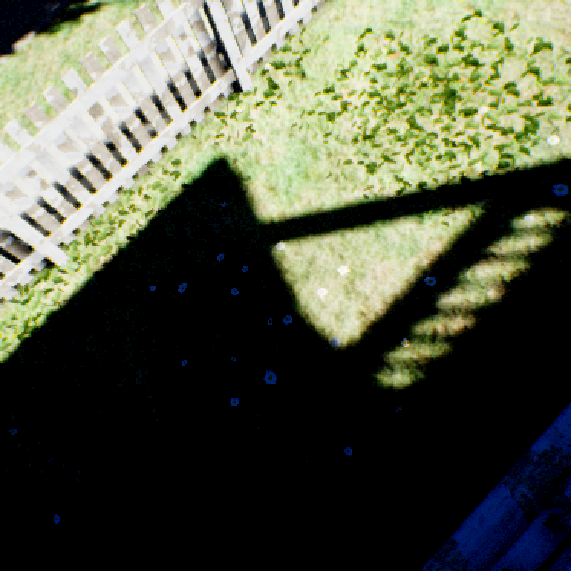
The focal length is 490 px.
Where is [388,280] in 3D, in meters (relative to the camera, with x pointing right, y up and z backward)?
(0.74, 0.04, -3.70)

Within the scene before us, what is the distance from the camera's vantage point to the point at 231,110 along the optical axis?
4.90 meters

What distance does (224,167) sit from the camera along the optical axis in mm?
4596

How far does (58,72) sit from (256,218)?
11.9 ft

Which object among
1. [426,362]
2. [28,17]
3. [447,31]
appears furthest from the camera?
[28,17]

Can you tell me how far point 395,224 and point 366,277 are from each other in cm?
50

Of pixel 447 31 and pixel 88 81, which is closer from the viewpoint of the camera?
pixel 447 31

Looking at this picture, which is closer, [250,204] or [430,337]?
[430,337]

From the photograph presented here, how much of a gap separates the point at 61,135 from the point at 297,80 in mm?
2309

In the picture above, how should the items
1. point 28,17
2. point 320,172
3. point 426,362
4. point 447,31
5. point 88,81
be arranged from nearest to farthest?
point 426,362 → point 320,172 → point 447,31 → point 88,81 → point 28,17

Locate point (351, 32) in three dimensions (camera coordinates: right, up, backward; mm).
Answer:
(636, 2521, -4945)

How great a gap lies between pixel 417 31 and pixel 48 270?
164 inches

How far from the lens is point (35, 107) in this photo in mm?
3639

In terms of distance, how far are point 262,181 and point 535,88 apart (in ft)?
7.61

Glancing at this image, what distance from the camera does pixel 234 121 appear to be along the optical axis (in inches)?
190

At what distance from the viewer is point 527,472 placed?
203 centimetres

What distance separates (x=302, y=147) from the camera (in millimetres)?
4460

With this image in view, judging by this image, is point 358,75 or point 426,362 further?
point 358,75

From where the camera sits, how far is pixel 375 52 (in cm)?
466

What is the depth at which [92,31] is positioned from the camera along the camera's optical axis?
603 centimetres

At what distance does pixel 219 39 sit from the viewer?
14.4 feet

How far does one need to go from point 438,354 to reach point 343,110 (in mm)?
2370

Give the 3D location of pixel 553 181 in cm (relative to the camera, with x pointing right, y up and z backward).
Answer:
(192, 76, -373)
